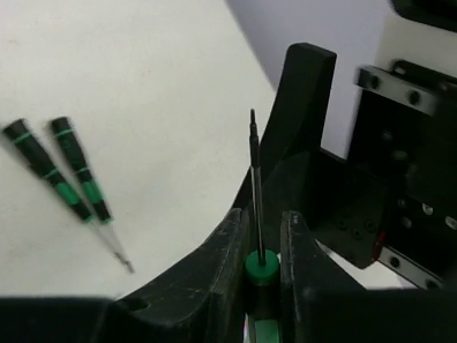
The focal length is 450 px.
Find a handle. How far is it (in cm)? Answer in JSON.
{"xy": [16, 131], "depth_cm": 34.2}
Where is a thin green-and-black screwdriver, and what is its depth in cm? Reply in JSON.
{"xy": [62, 129], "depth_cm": 37.5}
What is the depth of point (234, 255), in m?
0.106
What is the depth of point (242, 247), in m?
0.125
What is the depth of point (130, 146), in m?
0.445
